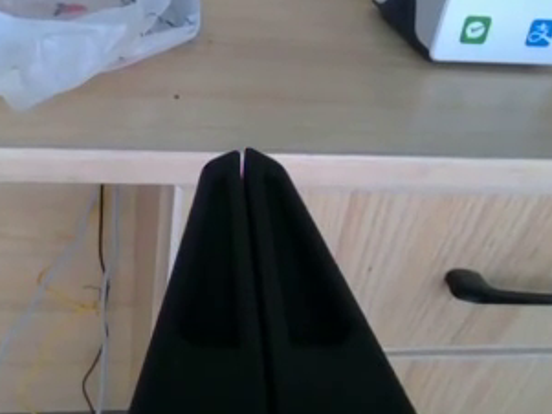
[INFO] greater camera distance (the spot at (x=281, y=140), the spot at (x=8, y=284)): the spot at (x=8, y=284)
[INFO] measured distance the spot at (x=6, y=337) to the spot at (x=8, y=284): 135 millimeters
[INFO] d_depth(the spot at (x=15, y=217), the spot at (x=298, y=345)): 748 millimeters
[INFO] the spot at (x=107, y=290) z-depth: 939 millimeters
[INFO] depth of the spot at (x=6, y=337): 984 millimeters
